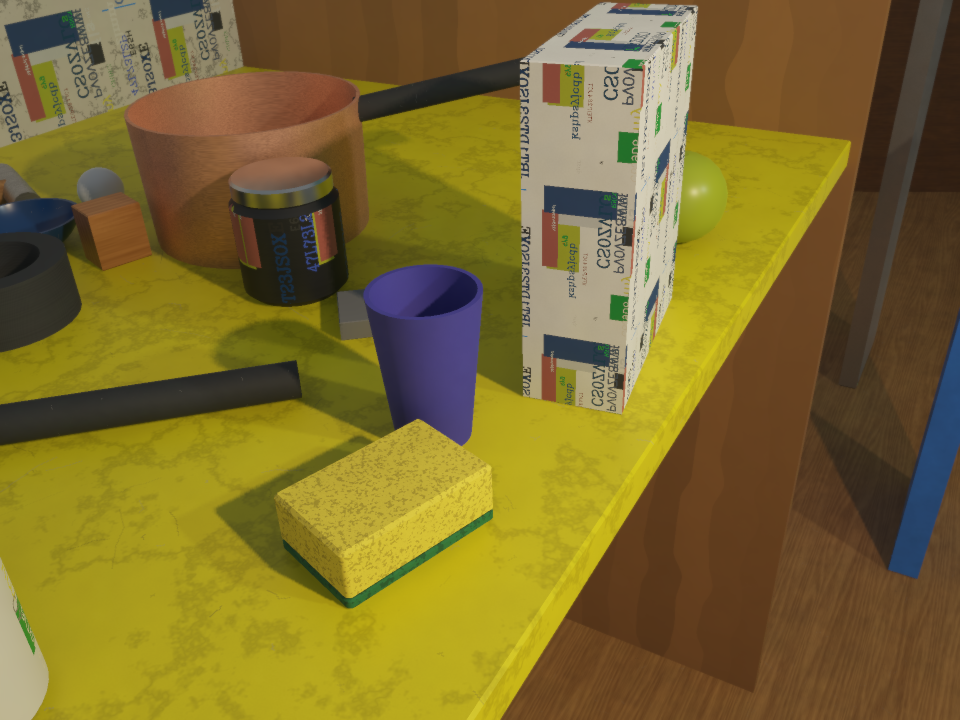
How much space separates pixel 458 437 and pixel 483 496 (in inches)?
2.73

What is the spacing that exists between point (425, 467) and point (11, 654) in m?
0.199

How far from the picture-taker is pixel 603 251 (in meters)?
0.501

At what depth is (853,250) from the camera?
2.860 m

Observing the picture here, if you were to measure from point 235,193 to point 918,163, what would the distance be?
10.346ft

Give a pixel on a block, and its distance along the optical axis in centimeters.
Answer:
[112, 230], 74.9 centimeters

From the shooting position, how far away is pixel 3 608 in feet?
1.156

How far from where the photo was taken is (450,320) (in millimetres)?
472

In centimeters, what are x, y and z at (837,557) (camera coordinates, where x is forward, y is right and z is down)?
(171.1, 68.7, 38.0)

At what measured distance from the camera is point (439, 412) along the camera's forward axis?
1.663 feet

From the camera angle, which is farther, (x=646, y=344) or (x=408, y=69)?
(x=408, y=69)

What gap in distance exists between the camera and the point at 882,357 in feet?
7.586

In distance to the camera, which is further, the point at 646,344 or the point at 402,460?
the point at 646,344

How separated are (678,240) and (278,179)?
1.082 ft

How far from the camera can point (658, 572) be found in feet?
4.712

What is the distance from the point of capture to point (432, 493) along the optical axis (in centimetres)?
44.1

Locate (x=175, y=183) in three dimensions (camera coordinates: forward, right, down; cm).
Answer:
(72.1, -24.6, -14.3)

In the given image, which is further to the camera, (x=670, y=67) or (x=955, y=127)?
(x=955, y=127)

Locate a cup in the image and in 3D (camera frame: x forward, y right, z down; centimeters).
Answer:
(428, 346), at (47.8, -2.8, -0.7)
